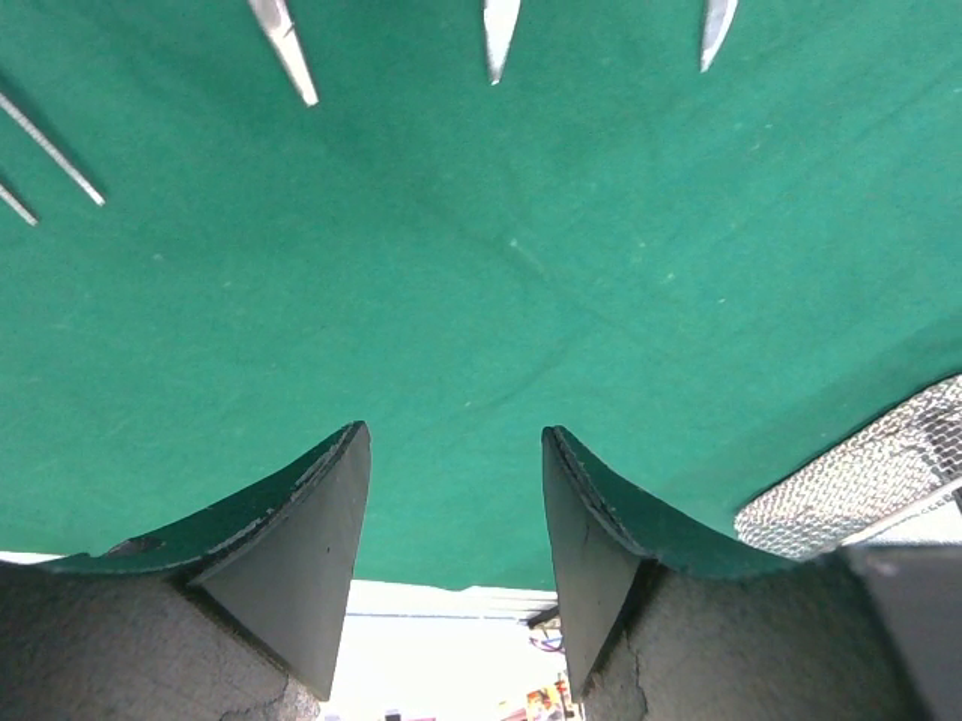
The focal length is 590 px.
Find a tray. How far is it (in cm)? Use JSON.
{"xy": [872, 481], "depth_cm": 43.0}
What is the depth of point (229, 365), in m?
0.235
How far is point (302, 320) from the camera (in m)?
0.224
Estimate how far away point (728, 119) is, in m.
0.195
